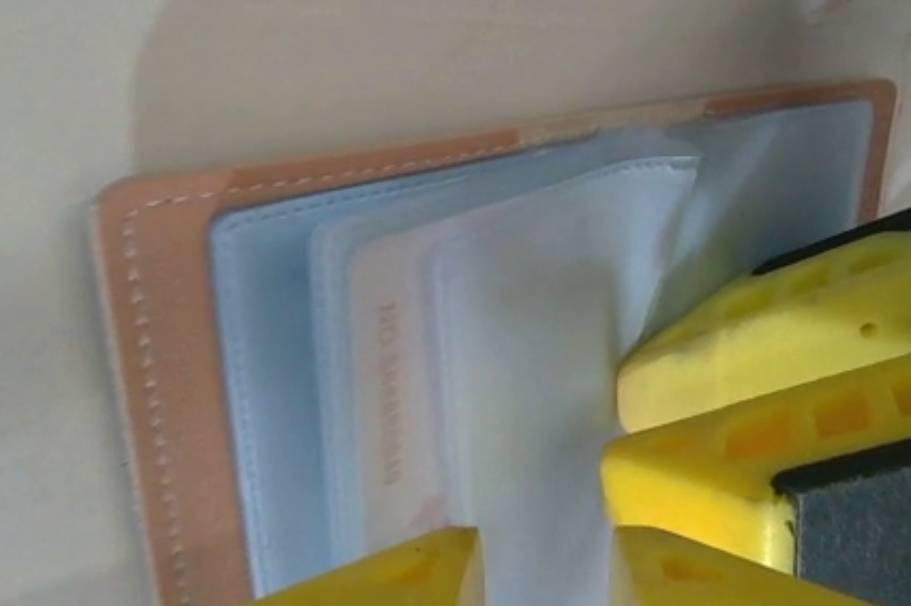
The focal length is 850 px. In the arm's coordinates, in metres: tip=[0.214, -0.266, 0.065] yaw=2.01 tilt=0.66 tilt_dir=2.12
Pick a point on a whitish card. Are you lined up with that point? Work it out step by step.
Whitish card: at (393, 397)
Going straight down, the gripper lands at: (373, 410)
Error right in the picture ≈ 0.004 m
Error up in the picture ≈ 0.001 m
Picture right, in the arm's axes = (cos(yaw), sin(yaw)) = (cos(2.01), sin(2.01)) = (-0.425, 0.905)
Picture up, in the arm's axes = (-sin(yaw), cos(yaw)) = (-0.905, -0.425)
Move = error right × picture right + error up × picture up = 0.004 × (-0.425, 0.905) + 0.001 × (-0.905, -0.425) = (-0.003, 0.003) m
Target = tip + move = (0.214, -0.266) + (-0.003, 0.003) = (0.211, -0.263) m
Distance to move = √((-0.003)² + 0.003²) = 0.004 m
Lined up (within 0.02 m)? 0.004 < 0.02, so yes
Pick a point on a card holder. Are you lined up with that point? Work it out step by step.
Card holder: at (170, 365)
Going straight down, the gripper lands at: (373, 410)
Error right in the picture ≈ -0.026 m
Error up in the picture ≈ 0.015 m
Picture right, in the arm's axes = (cos(yaw), sin(yaw)) = (cos(2.01), sin(2.01)) = (-0.425, 0.905)
Picture up, in the arm's axes = (-sin(yaw), cos(yaw)) = (-0.905, -0.425)
Move = error right × picture right + error up × picture up = -0.026 × (-0.425, 0.905) + 0.015 × (-0.905, -0.425) = (-0.003, -0.030) m
Target = tip + move = (0.214, -0.266) + (-0.003, -0.030) = (0.211, -0.296) m
Distance to move = √((-0.003)² + (-0.030)²) = 0.030 m
Lined up (within 0.02 m)? 0.030 ≥ 0.02, so no
